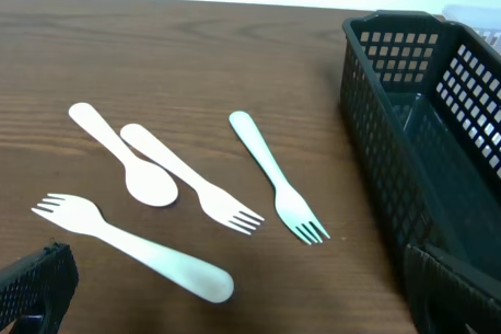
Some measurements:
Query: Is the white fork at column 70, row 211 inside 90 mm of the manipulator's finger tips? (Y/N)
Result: N.
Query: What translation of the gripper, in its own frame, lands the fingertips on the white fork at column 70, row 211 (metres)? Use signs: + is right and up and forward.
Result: (-0.122, -0.093, 0.141)
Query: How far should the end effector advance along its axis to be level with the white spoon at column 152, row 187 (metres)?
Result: 0.166
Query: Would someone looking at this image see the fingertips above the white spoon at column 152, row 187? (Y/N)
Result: N.
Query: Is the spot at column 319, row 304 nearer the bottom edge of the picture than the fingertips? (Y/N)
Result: Y.
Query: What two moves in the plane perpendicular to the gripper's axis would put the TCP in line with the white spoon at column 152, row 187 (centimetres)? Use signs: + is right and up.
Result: (-6.6, -8.9)
